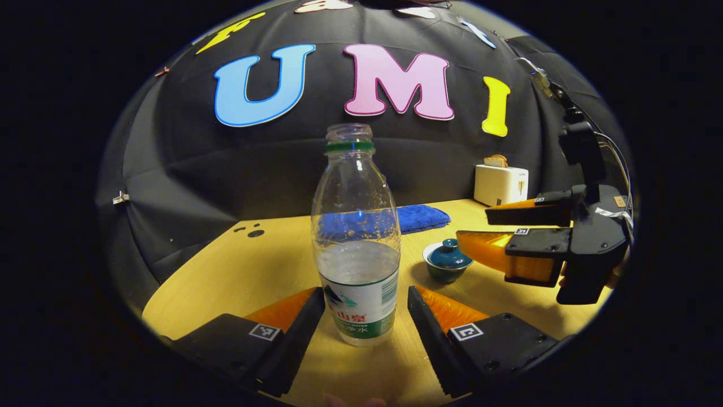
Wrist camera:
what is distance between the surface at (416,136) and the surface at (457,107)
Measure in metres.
Around 0.211 m.
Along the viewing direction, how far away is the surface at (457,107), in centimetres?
The camera is 46.6 cm from the surface at (457,107).
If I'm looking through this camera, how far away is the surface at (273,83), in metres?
Depth: 0.323 m.
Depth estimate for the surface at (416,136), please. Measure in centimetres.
It's about 49.1 cm away.
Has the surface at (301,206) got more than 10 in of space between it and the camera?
yes
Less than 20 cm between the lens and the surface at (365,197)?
yes
